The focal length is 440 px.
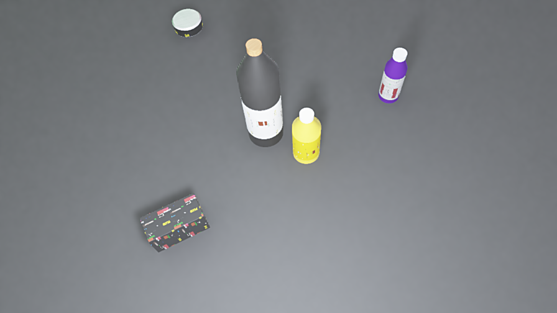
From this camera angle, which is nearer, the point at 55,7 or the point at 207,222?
the point at 207,222

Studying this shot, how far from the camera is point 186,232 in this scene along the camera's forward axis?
3.084ft

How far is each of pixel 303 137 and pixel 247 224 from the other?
23.3 cm

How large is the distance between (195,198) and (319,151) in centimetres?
31.2

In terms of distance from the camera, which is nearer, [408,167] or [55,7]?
[408,167]

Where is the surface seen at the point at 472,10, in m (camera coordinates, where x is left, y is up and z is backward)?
(-0.563, 0.423, -1.262)

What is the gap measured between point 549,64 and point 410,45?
0.363 metres

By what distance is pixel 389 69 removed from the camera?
1.023 m

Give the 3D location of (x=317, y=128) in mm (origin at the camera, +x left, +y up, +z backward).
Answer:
(-85, 60, -946)

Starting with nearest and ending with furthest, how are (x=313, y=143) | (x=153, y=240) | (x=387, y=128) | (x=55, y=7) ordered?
(x=153, y=240), (x=313, y=143), (x=387, y=128), (x=55, y=7)

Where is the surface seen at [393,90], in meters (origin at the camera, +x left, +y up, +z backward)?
(-0.285, 0.162, -1.073)

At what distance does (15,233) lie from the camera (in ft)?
3.264

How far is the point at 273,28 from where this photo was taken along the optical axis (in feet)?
4.154

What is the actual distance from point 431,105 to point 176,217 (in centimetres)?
68.5

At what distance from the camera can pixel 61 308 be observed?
35.77 inches

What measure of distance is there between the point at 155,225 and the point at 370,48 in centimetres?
74.4

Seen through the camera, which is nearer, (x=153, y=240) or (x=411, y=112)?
(x=153, y=240)

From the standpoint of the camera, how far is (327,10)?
129.2 centimetres

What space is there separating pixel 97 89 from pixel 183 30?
0.943 feet

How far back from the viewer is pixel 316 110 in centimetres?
112.0

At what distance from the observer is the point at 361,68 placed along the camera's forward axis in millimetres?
1179

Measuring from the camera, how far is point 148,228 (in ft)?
2.977

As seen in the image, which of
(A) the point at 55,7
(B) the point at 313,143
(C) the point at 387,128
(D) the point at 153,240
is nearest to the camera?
(D) the point at 153,240
